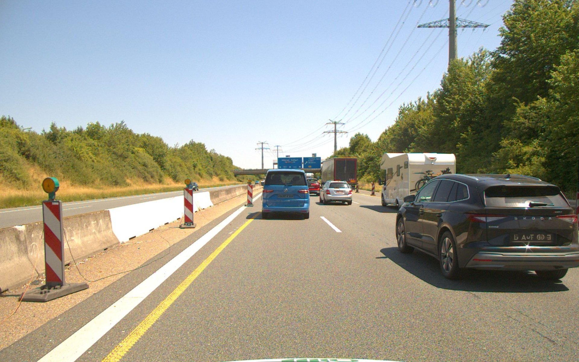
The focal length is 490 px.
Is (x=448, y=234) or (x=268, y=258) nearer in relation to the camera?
(x=448, y=234)

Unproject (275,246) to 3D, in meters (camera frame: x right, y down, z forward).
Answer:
(-0.42, 1.49, 11.25)

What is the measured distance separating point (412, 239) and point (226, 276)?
4063 mm

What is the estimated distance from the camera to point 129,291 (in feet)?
21.5

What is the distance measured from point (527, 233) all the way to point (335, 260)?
11.8ft

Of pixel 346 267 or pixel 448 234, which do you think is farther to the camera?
pixel 346 267

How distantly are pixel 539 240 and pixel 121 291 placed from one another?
566 cm

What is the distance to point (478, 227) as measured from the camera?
6.88 m

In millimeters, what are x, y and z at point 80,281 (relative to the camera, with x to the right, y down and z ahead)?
(-2796, 1293, 6374)

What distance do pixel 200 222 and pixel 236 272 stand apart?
9.07m

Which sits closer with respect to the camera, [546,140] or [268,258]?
[268,258]

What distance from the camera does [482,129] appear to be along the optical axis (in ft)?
147

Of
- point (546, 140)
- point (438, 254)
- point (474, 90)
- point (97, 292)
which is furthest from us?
point (474, 90)

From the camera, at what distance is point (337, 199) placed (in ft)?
96.9

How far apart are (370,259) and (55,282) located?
541cm

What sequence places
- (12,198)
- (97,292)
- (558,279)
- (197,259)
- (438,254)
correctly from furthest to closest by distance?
(12,198)
(197,259)
(438,254)
(558,279)
(97,292)

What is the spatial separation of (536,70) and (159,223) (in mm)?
31745

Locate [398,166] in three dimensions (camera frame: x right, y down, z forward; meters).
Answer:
(5.41, -0.58, 25.36)

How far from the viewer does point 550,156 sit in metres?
29.8

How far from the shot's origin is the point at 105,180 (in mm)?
69665

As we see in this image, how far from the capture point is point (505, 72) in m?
40.4

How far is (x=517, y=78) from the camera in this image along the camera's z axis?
36.8 meters

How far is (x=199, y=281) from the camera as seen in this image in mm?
7136
